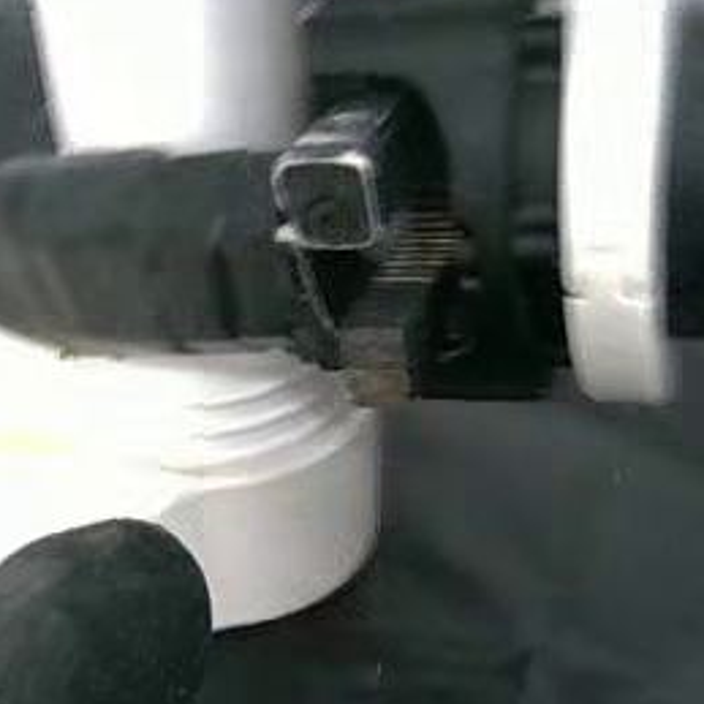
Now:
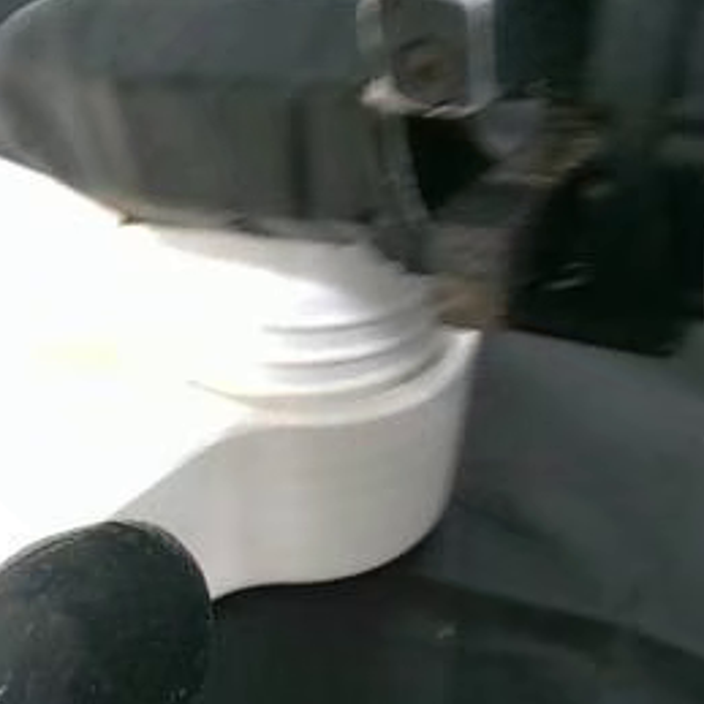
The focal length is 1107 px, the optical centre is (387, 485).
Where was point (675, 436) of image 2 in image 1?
[575, 462]
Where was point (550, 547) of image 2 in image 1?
[467, 580]
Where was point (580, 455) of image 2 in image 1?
[488, 491]
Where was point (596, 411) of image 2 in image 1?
[500, 448]
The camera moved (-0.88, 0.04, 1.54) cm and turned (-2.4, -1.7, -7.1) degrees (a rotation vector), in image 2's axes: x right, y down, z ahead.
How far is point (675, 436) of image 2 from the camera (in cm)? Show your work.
Match in image 1: (575, 462)
Lens distortion: small
With the camera's turn undone = (575, 462) rotated by (2.4, 1.7, 7.1) degrees = (613, 441)
Shift in x = 613 - 675 = -62 px
Pixels from centre = 613 - 387 = 226 px
Depth = (focal length * move right - pixels from centre * move ahead) / shift = (1107 * (-0.88) - 226 * 1.54) / (-62) = (-974.16 - 348.04) / (-62) = -1322.2 / (-62) = 21.3 cm
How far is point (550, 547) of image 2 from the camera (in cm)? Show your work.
Match in image 1: (467, 580)
Lens distortion: small
With the camera's turn undone = (467, 580) rotated by (2.4, 1.7, 7.1) degrees = (490, 545)
Shift in x = 490 - 550 = -60 px
Pixels from centre = 490 - 387 = 103 px
Depth = (focal length * move right - pixels from centre * move ahead) / shift = (1107 * (-0.88) - 103 * 1.54) / (-60) = (-974.16 - 158.62) / (-60) = -1132.78 / (-60) = 18.9 cm
